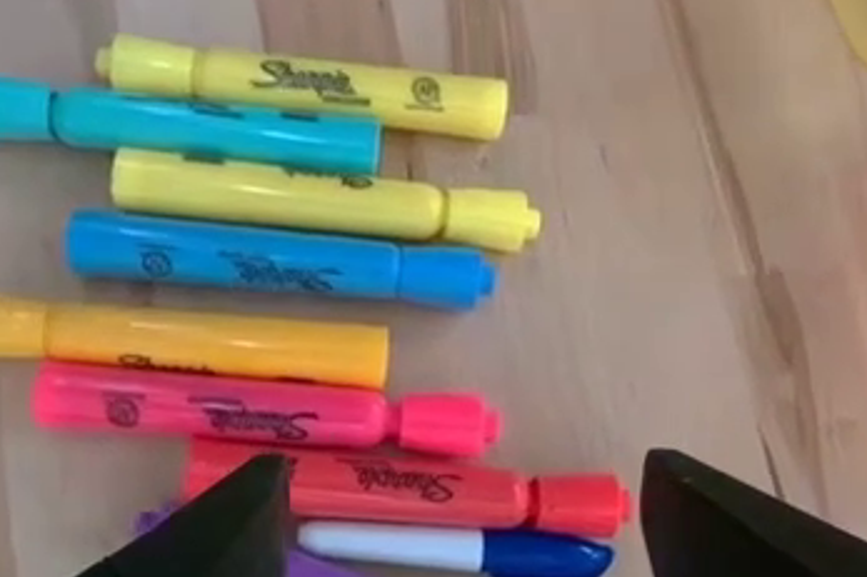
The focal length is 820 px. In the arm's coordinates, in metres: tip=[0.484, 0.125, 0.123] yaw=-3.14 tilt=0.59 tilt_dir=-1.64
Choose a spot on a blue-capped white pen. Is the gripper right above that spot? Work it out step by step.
Blue-capped white pen: pixel (460, 555)
Where the gripper would land: (425, 524)
Error right in the image ≈ 0.010 m
Error up in the image ≈ -0.008 m
Image right, in the arm's axes = (cos(yaw), sin(yaw)) = (cos(-3.14), sin(-3.14)) = (-1.000, -0.002)
Image up, in the arm's axes = (-sin(yaw), cos(yaw)) = (0.002, -1.000)
Move = error right · image right + error up · image up = 0.010 · (-1.000, -0.002) + (-0.008) · (0.002, -1.000) = (-0.010, 0.008) m
Goal = tip + move = (0.484, 0.125) + (-0.010, 0.008) = (0.474, 0.133) m
Distance to move = √((-0.010)² + 0.008²) = 0.013 m
Lined up (within 0.02 m)? 0.013 < 0.02, so yes
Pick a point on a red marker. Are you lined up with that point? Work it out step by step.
Red marker: pixel (411, 488)
Where the gripper would land: (425, 524)
Error right in the image ≈ -0.004 m
Error up in the image ≈ 0.009 m
Image right, in the arm's axes = (cos(yaw), sin(yaw)) = (cos(-3.14), sin(-3.14)) = (-1.000, -0.002)
Image up, in the arm's axes = (-sin(yaw), cos(yaw)) = (0.002, -1.000)
Move = error right · image right + error up · image up = -0.004 · (-1.000, -0.002) + 0.009 · (0.002, -1.000) = (0.004, -0.009) m
Goal = tip + move = (0.484, 0.125) + (0.004, -0.009) = (0.488, 0.116) m
Distance to move = √(0.004² + (-0.009)²) = 0.010 m
Lined up (within 0.02 m)? 0.010 < 0.02, so yes
